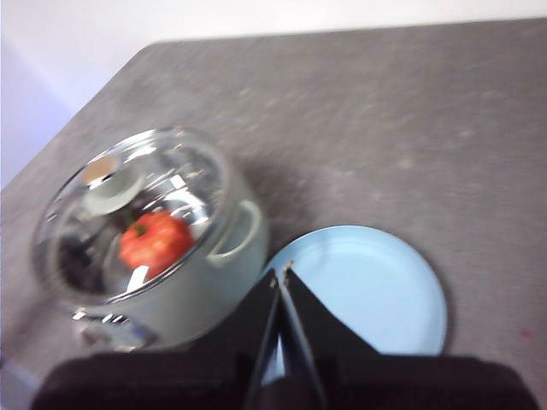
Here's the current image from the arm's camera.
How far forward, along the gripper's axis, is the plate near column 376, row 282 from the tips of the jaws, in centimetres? approx. 24.9 cm
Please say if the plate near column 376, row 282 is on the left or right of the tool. right
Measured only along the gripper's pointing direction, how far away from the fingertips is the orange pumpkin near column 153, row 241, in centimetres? approx. 26.9 cm
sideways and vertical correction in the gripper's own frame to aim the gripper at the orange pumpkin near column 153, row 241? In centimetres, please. left by 14.0 cm, down by 12.2 cm
